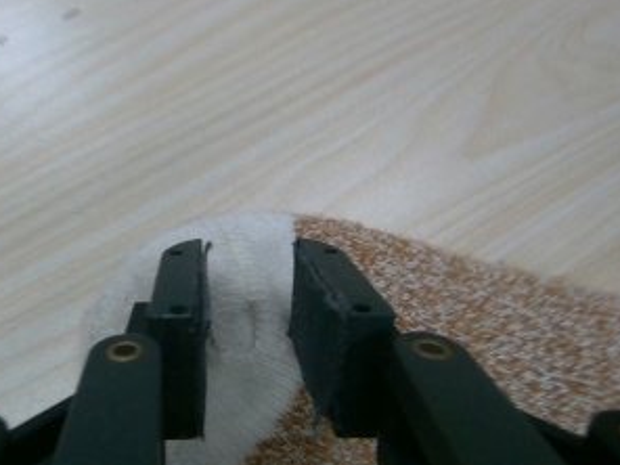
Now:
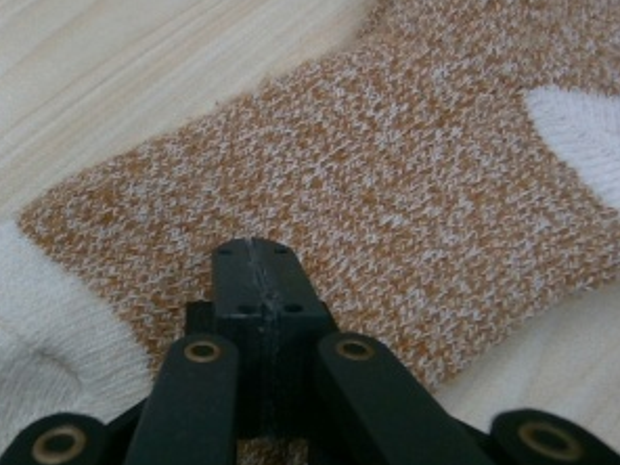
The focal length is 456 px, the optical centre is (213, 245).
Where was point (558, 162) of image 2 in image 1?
out of view
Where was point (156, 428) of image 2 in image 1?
on the gripper
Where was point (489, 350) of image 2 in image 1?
out of view
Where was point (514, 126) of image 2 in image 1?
out of view
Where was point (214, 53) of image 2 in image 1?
[508, 242]
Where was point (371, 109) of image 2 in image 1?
out of view
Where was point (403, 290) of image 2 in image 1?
out of view
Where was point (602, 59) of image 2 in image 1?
out of view
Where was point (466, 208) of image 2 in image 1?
out of view
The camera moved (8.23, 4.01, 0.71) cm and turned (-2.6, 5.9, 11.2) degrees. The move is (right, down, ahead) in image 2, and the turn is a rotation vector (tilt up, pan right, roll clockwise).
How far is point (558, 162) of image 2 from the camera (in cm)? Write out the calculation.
Match in image 1: out of view, so can't triangulate
Depth ≈ 13.2 cm
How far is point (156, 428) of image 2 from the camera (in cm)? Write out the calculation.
Match in image 1: it moves with the camera, so can't triangulate
Depth ≈ 5.6 cm
